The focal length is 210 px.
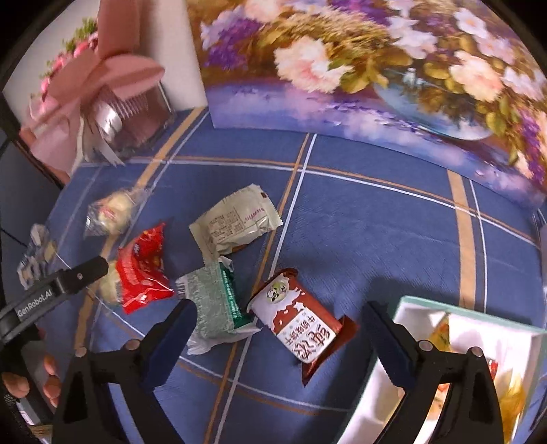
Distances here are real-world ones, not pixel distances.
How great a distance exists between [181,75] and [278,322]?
0.43m

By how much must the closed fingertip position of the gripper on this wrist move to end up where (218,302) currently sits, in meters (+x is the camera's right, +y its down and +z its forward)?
(-0.045, 0.011, 0.021)

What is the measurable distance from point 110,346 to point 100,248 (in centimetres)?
14.4

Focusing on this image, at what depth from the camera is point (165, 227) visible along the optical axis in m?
0.22

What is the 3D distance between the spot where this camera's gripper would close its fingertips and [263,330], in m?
0.06

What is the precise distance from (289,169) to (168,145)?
224mm

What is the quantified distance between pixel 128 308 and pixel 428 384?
23.3 cm

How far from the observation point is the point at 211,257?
0.623 feet

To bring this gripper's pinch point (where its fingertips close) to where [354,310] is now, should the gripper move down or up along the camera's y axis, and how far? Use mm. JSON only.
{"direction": "down", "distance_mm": 23}

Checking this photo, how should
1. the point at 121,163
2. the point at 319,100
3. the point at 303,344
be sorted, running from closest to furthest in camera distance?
the point at 303,344, the point at 319,100, the point at 121,163

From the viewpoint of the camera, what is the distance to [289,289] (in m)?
0.15

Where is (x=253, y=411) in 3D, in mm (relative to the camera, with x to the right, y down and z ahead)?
(-20, 147, 134)

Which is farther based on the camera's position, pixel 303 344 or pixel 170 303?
pixel 170 303

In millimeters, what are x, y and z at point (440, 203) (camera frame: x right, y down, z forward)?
(193, -43, 188)

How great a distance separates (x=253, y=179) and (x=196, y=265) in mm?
115

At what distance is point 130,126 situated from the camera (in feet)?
0.82

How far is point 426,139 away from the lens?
0.19m

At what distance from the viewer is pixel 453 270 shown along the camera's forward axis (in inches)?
6.16

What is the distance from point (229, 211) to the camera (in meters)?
0.20

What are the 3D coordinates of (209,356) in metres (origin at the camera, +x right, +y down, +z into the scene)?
(-0.060, 0.104, 0.160)

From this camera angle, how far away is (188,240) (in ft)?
0.69

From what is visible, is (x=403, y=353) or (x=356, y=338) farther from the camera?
(x=356, y=338)

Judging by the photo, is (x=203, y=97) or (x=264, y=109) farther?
(x=203, y=97)

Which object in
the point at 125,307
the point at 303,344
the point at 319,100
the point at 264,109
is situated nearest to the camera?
the point at 303,344

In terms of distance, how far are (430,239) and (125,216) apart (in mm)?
357

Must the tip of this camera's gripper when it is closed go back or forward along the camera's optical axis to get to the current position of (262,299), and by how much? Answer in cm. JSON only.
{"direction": "forward", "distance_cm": 2.3}

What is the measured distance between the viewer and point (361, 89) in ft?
0.59
